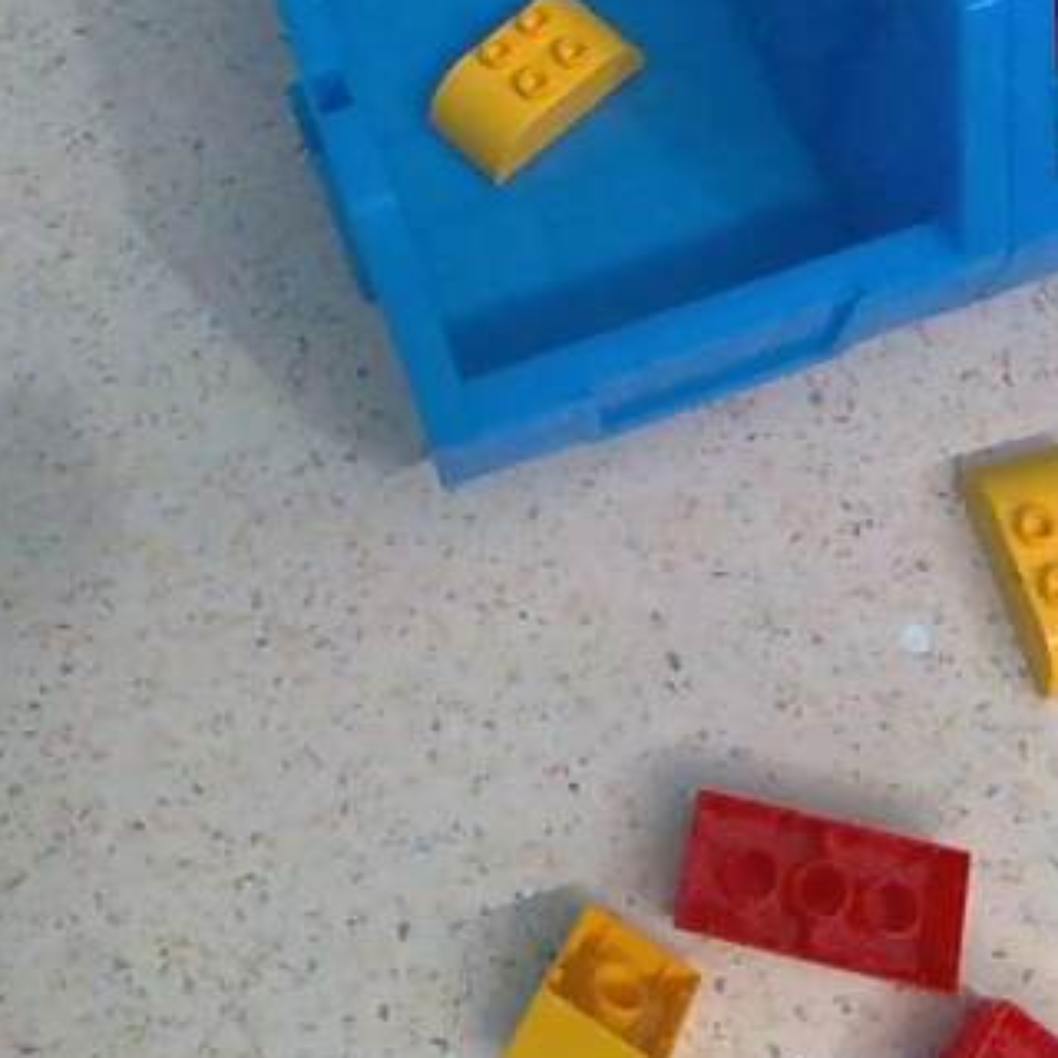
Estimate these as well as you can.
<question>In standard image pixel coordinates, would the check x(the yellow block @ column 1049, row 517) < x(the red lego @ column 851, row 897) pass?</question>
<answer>No.</answer>
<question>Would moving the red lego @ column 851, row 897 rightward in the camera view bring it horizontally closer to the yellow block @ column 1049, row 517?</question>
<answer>Yes.</answer>
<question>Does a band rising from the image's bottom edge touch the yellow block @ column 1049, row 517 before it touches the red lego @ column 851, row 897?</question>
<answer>No.</answer>
